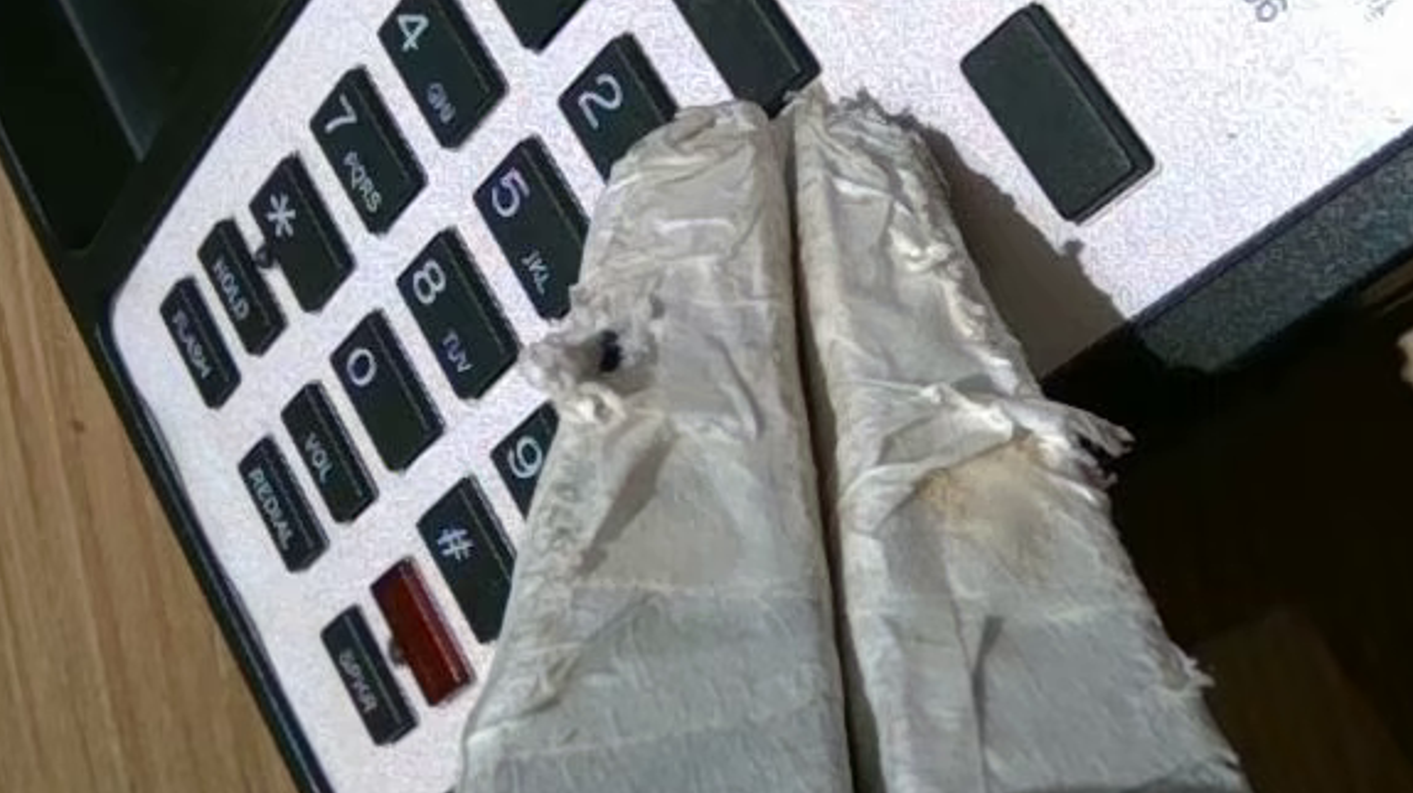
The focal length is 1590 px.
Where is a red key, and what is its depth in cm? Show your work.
Location: (400, 592)
Endpoints: (386, 572), (453, 696)
Size in pixels = sqrt((453 - 386)^2 + (696 - 572)^2) = 141 px
Real size ≈ 1.5 cm
Depth = focal length * real size / size in pixels = 1590 * 1.5 / 141 = 16.9 cm
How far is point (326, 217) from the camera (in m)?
0.167
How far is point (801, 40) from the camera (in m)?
0.124
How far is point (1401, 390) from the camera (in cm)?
14.4
